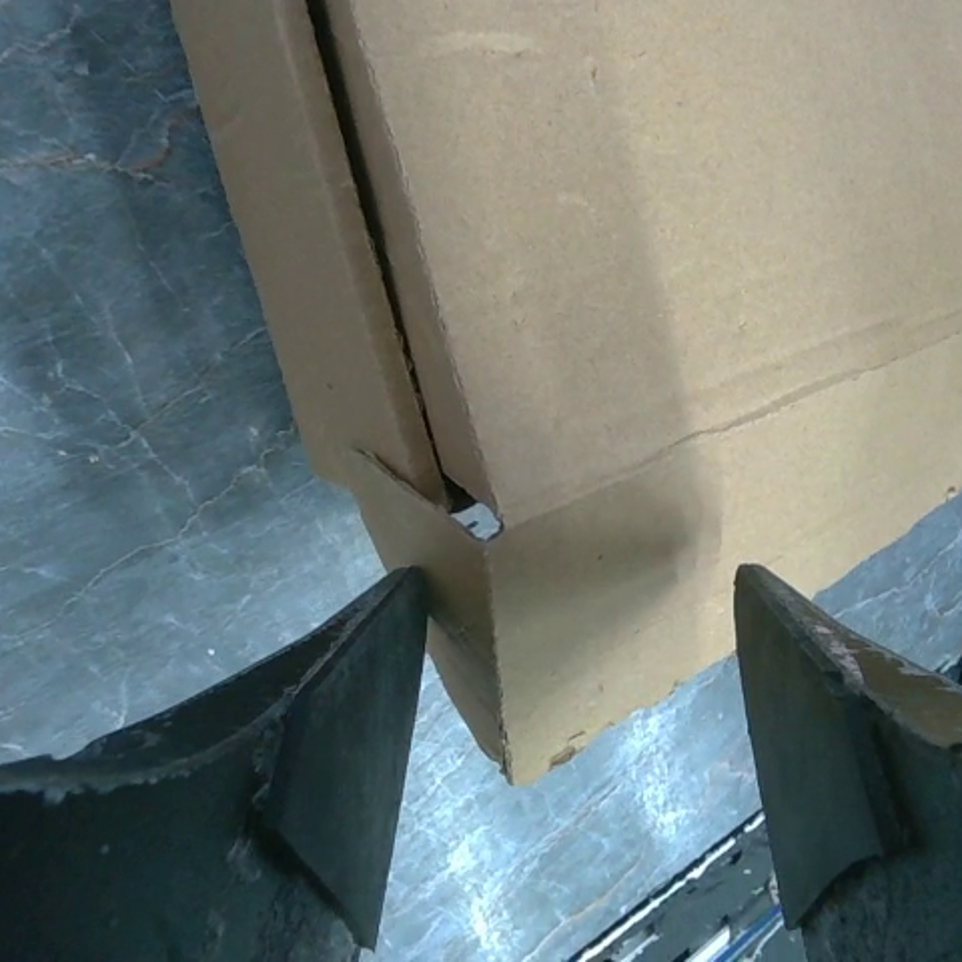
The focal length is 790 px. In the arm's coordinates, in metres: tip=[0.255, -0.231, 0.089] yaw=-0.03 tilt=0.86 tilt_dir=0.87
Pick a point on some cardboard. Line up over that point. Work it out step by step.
Cardboard: pixel (706, 285)
Going straight down, the gripper lands at: (571, 580)
Offset right in the picture ≈ 0.015 m
Offset up in the picture ≈ 0.054 m
Picture right, in the arm's axes = (cos(yaw), sin(yaw)) = (cos(-0.03), sin(-0.03)) = (1.000, -0.030)
Picture up, in the arm's axes = (-sin(yaw), cos(yaw)) = (0.030, 1.000)
Move = offset right × picture right + offset up × picture up = 0.015 × (1.000, -0.030) + 0.054 × (0.030, 1.000) = (0.017, 0.054) m
Target = tip + move = (0.255, -0.231) + (0.017, 0.054) = (0.272, -0.177) m
Length of the move = √(0.017² + 0.054²) = 0.057 m
Already lined up (within 0.02 m)? 0.057 ≥ 0.02, so no
